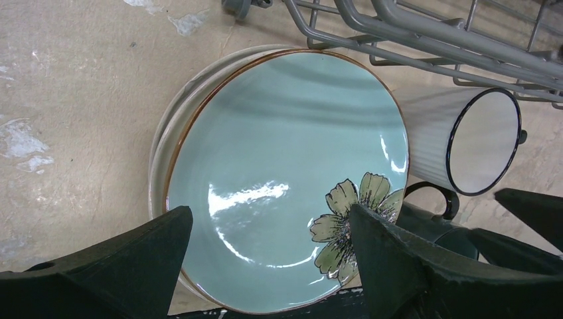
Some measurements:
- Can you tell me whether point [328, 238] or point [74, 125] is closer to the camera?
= point [74, 125]
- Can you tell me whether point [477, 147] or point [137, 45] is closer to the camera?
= point [137, 45]
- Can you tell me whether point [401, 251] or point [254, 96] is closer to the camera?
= point [401, 251]
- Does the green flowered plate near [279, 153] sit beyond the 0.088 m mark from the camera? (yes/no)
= Yes.
